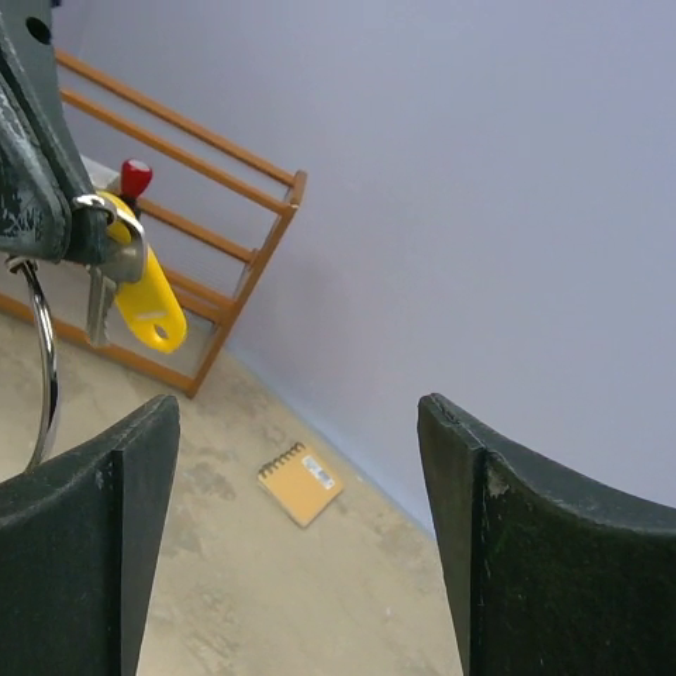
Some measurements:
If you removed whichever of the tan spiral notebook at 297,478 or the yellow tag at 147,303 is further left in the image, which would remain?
the tan spiral notebook
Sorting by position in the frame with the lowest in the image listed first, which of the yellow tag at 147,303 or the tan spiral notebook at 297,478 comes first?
the tan spiral notebook
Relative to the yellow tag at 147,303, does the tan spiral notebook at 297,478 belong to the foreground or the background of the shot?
the background
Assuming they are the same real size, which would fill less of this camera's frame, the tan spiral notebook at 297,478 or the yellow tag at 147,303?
the tan spiral notebook
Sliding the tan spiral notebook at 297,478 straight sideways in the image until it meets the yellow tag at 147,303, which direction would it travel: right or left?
left
